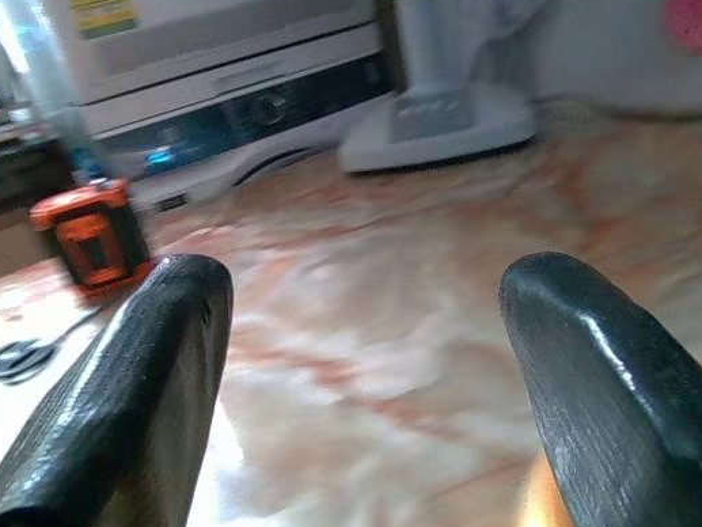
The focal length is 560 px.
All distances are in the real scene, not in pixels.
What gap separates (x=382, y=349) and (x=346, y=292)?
0.258 feet

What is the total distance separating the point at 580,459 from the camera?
7.7 cm

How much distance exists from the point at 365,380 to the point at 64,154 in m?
0.777

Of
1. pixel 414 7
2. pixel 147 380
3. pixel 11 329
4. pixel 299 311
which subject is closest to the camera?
pixel 147 380

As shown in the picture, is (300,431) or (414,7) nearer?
(300,431)

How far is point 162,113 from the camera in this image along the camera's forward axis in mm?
806

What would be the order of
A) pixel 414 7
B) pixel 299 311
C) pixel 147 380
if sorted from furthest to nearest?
pixel 414 7, pixel 299 311, pixel 147 380

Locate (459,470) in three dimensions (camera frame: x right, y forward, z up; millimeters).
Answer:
(44, 224, -83)

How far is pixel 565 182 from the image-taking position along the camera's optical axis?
1.577 feet

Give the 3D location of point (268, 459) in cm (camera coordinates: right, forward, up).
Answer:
(-3.8, 25.3, -9.0)

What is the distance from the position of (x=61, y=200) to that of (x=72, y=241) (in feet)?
0.131

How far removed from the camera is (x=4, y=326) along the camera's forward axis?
0.467 m

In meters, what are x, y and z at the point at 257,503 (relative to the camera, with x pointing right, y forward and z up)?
(-0.039, 0.231, -0.100)

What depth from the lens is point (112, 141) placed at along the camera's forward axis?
2.625 feet

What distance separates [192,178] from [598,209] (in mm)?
596

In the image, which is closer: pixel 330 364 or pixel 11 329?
pixel 330 364

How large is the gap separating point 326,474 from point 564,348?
181 millimetres

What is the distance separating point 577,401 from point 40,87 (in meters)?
0.977

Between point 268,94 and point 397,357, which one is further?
point 268,94

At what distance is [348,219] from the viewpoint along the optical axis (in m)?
0.514

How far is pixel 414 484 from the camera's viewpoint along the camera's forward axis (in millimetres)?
224

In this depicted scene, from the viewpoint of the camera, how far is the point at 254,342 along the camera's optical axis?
0.349 metres

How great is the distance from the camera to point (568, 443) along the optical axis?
0.267 ft
